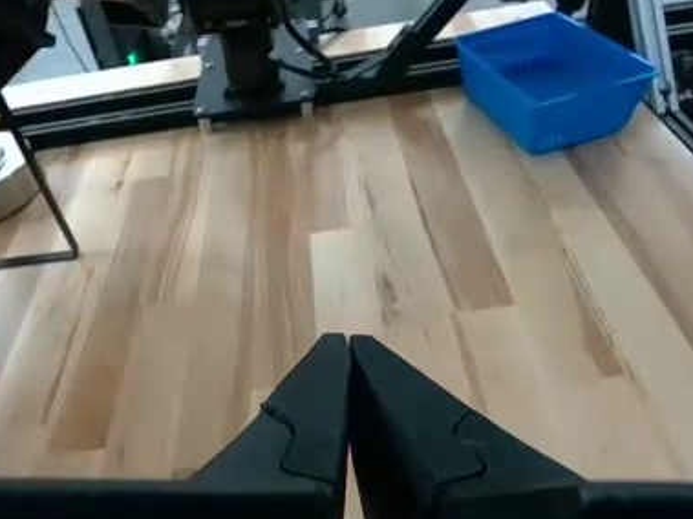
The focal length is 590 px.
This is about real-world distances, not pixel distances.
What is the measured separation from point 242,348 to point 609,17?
480 millimetres

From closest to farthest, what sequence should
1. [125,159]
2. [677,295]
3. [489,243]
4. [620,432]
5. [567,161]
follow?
[620,432]
[677,295]
[489,243]
[567,161]
[125,159]

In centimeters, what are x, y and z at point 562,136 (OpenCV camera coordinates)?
(18.1, -10.4, 51.4)

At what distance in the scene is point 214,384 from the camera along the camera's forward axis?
377mm

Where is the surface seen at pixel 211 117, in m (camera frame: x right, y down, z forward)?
(-0.142, -0.148, 0.610)

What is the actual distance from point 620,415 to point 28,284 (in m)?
0.438

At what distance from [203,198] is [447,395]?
47.9 centimetres

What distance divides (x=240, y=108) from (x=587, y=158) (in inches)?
13.13

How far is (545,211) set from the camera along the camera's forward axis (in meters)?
0.469

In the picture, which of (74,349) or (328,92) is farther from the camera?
(328,92)

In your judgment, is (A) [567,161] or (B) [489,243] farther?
(A) [567,161]

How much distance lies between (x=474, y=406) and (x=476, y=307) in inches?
3.06

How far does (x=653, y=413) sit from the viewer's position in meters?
0.336

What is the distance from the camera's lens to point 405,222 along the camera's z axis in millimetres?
477

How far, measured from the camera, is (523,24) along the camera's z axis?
0.596 m

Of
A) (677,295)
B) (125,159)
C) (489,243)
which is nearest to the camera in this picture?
(677,295)

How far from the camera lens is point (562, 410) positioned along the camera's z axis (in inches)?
13.48

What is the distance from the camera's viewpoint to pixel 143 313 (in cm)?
43.1

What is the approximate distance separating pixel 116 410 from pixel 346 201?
0.811 ft

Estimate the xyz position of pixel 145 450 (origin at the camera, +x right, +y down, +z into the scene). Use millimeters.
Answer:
(-121, 115, 346)

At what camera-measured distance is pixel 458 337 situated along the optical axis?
38.8 centimetres

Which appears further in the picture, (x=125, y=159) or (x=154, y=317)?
(x=125, y=159)

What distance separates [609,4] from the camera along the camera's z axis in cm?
58.5
